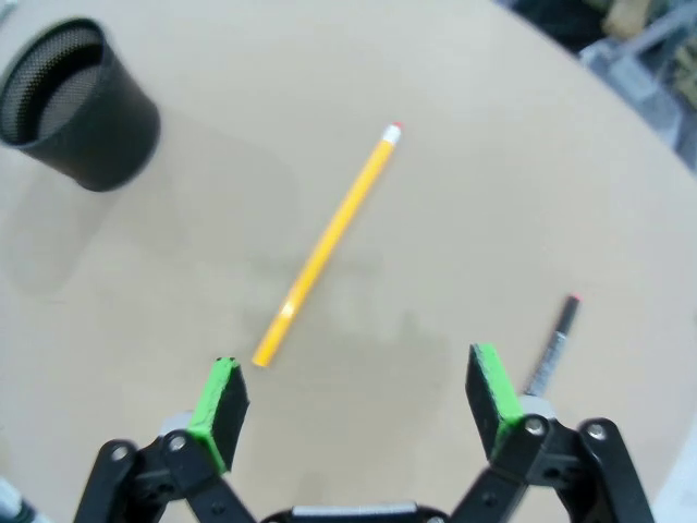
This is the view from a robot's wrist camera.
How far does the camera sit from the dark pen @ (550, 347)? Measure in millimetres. The camera is 268 mm from the dark pen @ (550, 347).
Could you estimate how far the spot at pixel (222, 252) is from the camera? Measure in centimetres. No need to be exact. Estimated at 24 cm.
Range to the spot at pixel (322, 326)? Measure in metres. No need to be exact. Its depth is about 0.25 m.
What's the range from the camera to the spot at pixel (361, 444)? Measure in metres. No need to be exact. The spot at pixel (361, 444) sits about 0.25 m away.
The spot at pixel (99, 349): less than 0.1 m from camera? no
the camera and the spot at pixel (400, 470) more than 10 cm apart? yes
